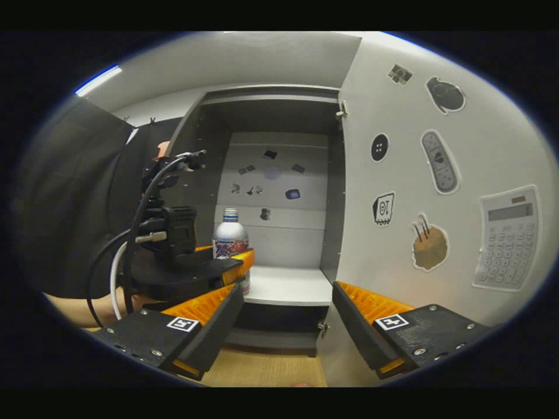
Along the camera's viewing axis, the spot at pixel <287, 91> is 15.8 inches out.
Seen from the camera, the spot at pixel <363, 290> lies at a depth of 4.5 inches.
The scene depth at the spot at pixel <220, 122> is 20.6 inches.
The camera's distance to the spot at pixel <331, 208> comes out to 19.6 inches.
